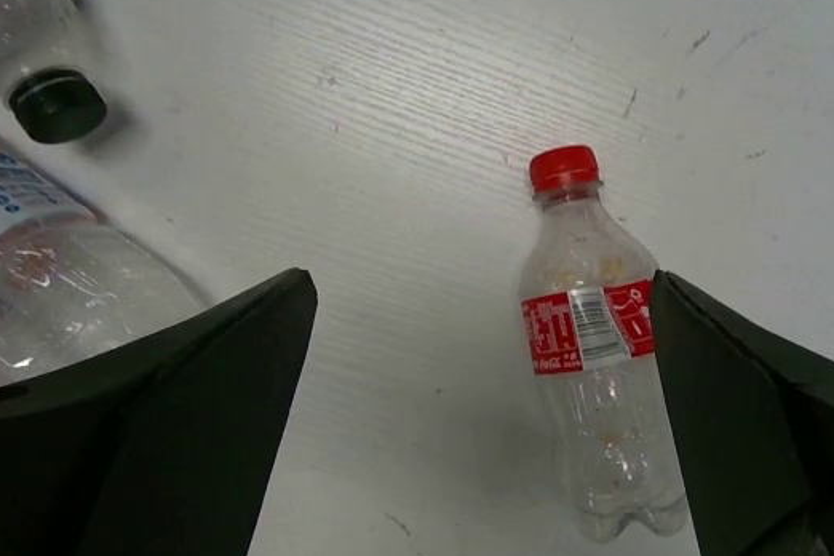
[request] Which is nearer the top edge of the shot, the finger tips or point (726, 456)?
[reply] The finger tips
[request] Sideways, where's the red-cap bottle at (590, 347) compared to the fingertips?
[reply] Right by 0.038 m
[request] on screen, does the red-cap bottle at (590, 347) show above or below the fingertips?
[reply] Below
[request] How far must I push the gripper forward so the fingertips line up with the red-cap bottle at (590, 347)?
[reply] 0.030 m
